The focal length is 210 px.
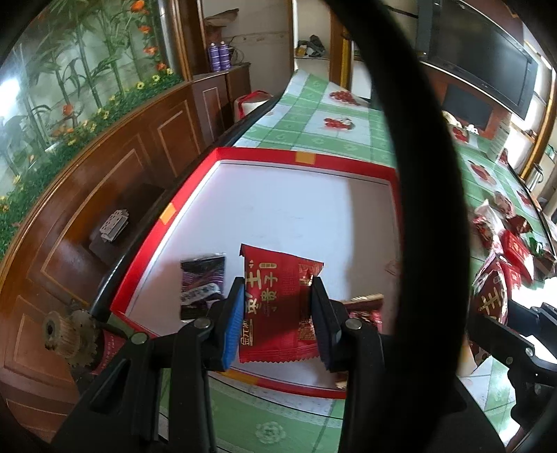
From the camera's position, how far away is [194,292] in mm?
163

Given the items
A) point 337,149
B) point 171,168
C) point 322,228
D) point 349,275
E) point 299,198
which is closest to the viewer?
point 349,275

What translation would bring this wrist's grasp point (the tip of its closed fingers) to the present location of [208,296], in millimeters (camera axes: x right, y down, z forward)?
(-56, 19, 32)

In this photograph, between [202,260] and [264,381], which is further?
[202,260]

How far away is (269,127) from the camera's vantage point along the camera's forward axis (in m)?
0.396

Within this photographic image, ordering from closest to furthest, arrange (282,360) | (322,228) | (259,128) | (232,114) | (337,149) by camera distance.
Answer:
(282,360)
(322,228)
(337,149)
(259,128)
(232,114)

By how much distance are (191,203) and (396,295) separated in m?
0.256

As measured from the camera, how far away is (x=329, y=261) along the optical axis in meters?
0.202

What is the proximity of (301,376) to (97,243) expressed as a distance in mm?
826

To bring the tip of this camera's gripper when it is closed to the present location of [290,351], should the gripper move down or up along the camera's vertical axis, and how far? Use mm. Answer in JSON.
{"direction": "down", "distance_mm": 33}

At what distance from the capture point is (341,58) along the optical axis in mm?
1023

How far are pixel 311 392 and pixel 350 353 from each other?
0.268 ft

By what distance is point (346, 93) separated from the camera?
512 mm

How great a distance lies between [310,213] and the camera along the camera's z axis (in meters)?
0.240

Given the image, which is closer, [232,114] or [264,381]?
[264,381]

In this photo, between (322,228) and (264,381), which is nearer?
(264,381)

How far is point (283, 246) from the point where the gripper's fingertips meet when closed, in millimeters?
85

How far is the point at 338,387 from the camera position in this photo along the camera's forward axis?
0.129 m

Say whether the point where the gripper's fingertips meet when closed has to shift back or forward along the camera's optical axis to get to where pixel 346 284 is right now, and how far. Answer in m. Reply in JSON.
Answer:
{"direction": "forward", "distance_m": 0.055}

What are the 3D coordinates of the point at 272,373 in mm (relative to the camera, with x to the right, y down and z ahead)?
(-3, 113, 142)

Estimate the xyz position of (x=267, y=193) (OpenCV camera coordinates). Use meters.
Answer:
(-0.011, -0.045, 0.263)

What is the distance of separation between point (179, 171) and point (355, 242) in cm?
119.6

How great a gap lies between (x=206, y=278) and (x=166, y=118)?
1.114 metres

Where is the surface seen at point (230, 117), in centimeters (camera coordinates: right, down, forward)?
(-32.2, -78.6, 133.6)

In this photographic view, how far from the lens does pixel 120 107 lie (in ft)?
2.161

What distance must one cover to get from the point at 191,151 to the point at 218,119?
0.982 ft

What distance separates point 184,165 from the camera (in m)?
1.179
